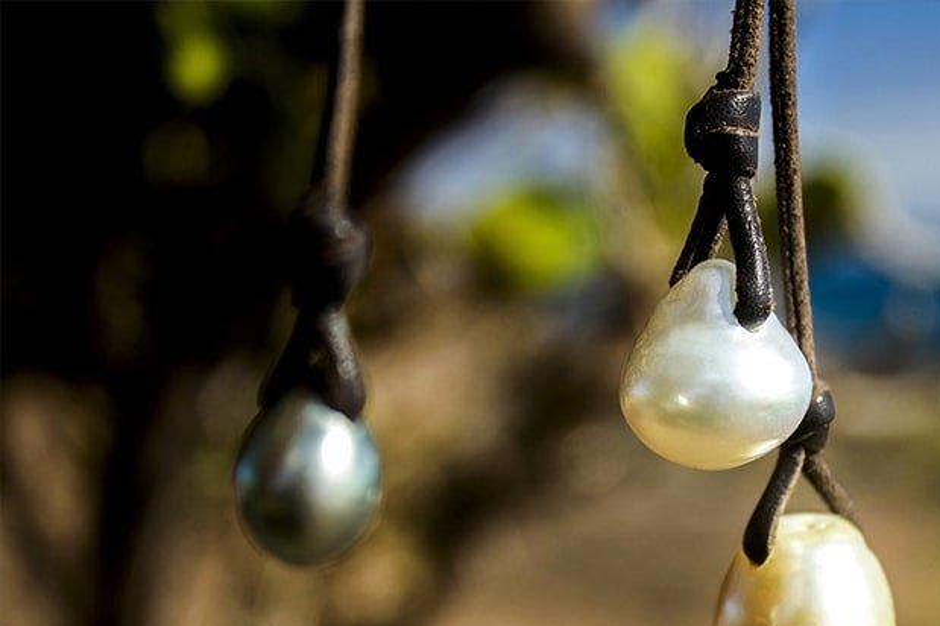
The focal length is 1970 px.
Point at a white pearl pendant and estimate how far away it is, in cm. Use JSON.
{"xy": [712, 377], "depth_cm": 12.4}
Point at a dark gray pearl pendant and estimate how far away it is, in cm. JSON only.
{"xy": [307, 480], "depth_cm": 14.5}
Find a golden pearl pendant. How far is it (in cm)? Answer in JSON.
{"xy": [807, 620], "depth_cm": 13.1}
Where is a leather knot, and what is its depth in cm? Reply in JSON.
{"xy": [325, 251], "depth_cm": 14.8}
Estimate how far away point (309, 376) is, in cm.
14.9
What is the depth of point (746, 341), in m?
0.125
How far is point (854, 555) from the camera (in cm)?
13.3
